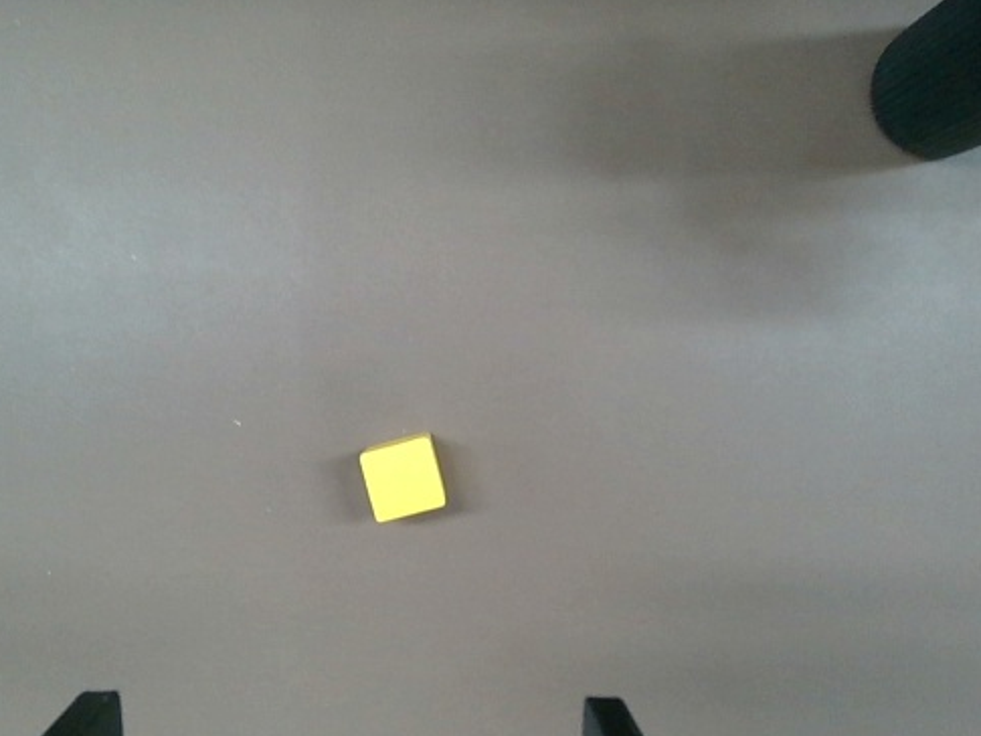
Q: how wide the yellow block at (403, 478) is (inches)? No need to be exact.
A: 2 inches
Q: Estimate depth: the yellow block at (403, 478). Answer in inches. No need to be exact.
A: 21 inches
